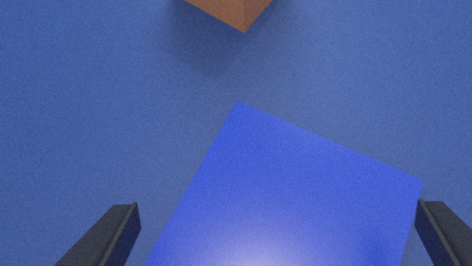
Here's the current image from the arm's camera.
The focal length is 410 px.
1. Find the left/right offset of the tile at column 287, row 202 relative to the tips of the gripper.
Right 0.4 centimetres.
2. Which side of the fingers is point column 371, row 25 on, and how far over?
Right 4.9 centimetres.
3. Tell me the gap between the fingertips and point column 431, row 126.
9.0 centimetres.
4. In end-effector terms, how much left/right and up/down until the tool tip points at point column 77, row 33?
Left 9.6 centimetres, up 4.1 centimetres.
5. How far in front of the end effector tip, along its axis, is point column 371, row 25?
9.9 centimetres.
